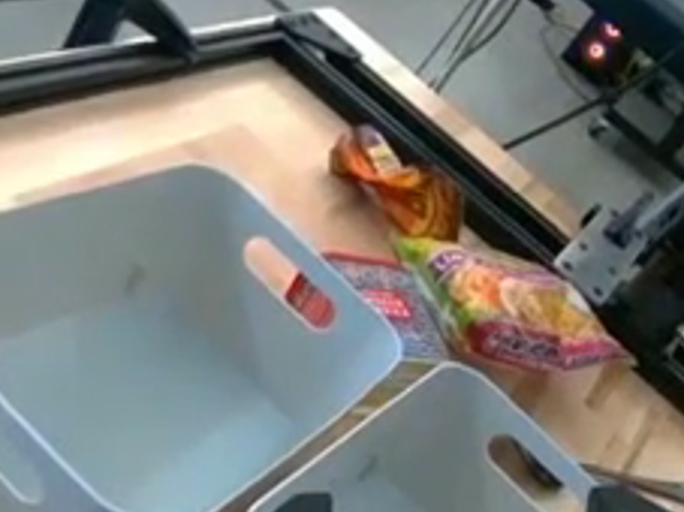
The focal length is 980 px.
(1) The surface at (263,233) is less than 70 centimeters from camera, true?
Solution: Yes.
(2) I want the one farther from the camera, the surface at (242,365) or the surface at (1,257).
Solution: The surface at (242,365).
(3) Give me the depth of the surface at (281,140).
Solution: 71.2 centimeters.
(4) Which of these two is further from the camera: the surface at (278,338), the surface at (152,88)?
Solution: The surface at (152,88).
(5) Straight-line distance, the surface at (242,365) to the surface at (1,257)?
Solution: 14.0 centimeters.
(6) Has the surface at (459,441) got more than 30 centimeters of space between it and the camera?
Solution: Yes.
